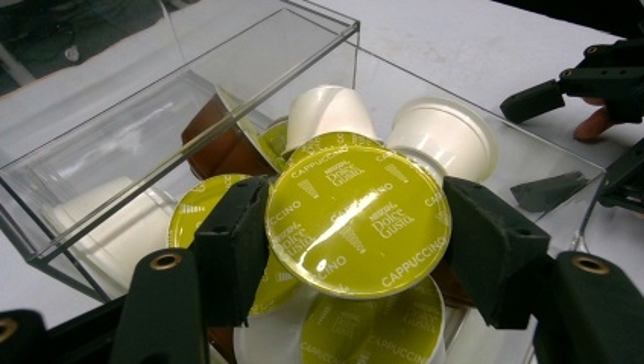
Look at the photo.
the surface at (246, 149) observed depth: 5.6 inches.
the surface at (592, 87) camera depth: 9.2 inches.
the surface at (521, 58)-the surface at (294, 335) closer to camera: The surface at (294, 335).
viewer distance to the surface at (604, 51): 9.3 inches.
